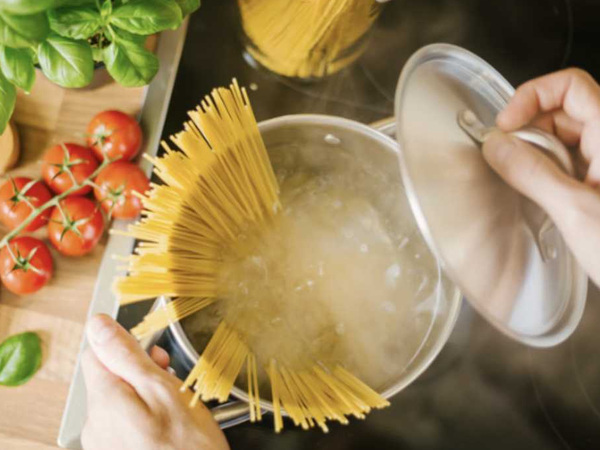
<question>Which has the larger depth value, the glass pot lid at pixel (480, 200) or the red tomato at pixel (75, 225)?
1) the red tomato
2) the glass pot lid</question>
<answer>1</answer>
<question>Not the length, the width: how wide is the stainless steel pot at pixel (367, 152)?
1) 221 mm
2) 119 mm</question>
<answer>1</answer>
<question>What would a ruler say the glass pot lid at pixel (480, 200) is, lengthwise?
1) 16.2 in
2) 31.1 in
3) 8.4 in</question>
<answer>3</answer>
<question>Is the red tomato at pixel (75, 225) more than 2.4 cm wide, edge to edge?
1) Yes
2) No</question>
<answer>1</answer>
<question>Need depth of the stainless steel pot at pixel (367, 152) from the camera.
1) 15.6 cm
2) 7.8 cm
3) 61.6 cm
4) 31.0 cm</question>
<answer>3</answer>
